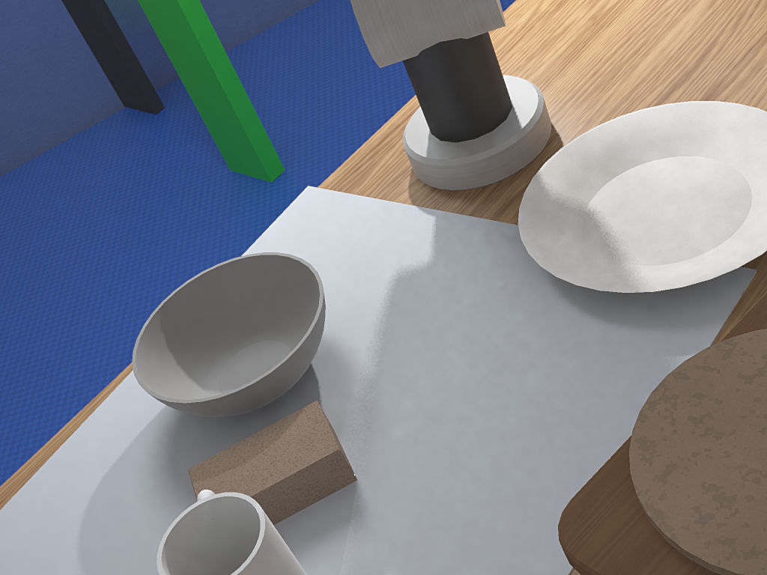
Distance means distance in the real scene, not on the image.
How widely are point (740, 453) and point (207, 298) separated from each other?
0.644m

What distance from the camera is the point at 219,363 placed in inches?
36.24

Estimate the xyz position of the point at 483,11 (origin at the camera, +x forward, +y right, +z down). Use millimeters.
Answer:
(891, 79, -218)

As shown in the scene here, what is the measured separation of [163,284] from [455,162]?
5.523 ft

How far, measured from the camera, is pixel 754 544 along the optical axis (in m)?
0.319

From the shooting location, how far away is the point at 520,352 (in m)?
0.818

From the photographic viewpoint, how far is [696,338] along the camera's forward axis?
769 millimetres

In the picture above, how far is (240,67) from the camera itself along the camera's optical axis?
322.6cm

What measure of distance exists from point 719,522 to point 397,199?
0.707 m

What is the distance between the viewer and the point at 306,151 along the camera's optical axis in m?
2.760

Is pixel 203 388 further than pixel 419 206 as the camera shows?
No

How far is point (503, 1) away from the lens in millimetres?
2969

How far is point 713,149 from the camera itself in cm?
89.9

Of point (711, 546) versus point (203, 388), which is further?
point (203, 388)

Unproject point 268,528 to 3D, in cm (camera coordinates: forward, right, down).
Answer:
(64.9, -6.6, 13.8)

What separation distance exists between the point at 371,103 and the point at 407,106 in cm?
171.9

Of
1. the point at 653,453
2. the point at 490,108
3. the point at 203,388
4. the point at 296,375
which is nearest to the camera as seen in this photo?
the point at 653,453
